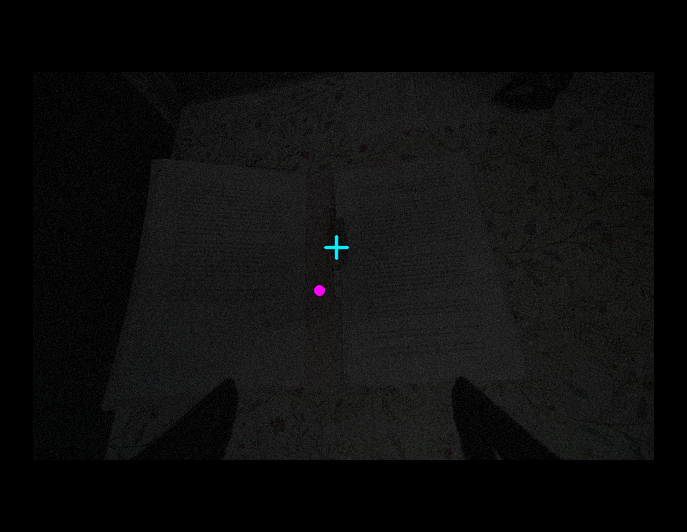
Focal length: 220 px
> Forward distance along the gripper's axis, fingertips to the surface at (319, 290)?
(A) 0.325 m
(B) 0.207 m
B
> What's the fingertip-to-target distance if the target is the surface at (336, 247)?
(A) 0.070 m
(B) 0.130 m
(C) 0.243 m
C
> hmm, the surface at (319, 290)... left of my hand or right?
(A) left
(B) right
A
